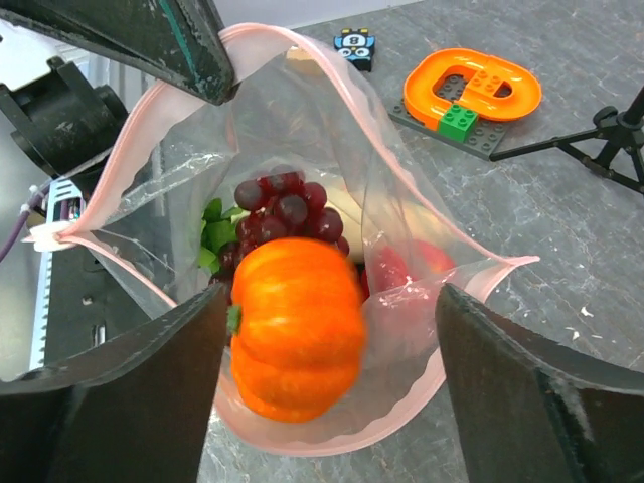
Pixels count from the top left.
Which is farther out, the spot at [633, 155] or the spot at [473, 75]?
spot at [473, 75]
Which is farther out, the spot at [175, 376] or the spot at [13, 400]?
spot at [175, 376]
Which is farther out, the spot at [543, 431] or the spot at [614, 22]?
spot at [614, 22]
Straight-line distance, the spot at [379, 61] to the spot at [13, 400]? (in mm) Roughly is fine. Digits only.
585
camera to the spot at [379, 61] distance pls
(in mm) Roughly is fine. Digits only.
566
